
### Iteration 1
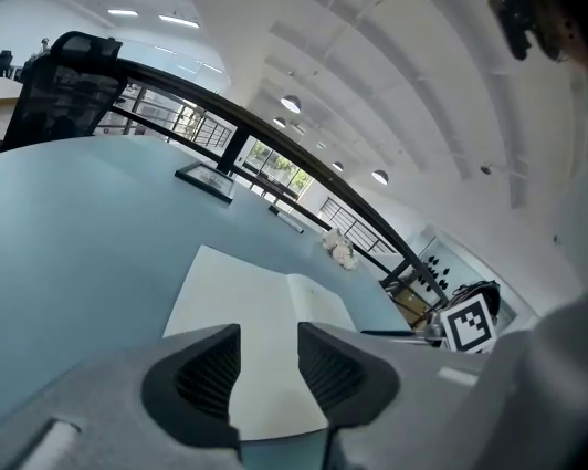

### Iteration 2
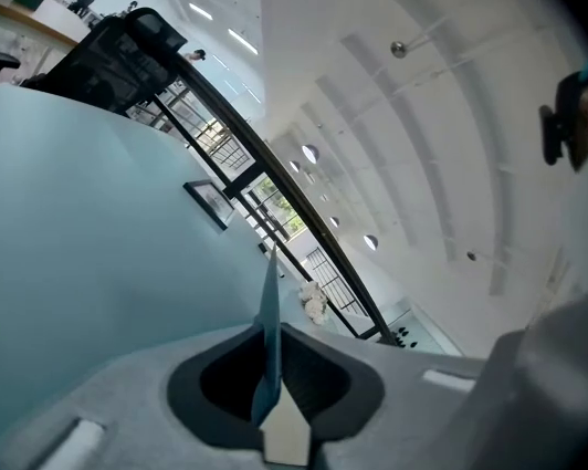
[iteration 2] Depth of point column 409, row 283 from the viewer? about 162.5in
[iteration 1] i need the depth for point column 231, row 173 about 27.4in
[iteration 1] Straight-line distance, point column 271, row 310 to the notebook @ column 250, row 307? about 1.1in
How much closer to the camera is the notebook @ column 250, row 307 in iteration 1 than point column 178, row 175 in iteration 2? 7.1in
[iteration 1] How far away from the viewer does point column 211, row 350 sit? about 2.7in
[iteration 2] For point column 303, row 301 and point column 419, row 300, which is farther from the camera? point column 419, row 300
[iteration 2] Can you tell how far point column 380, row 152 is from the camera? about 143.3in
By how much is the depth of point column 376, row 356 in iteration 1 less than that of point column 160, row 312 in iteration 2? 2.6in
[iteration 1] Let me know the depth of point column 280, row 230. about 18.5in
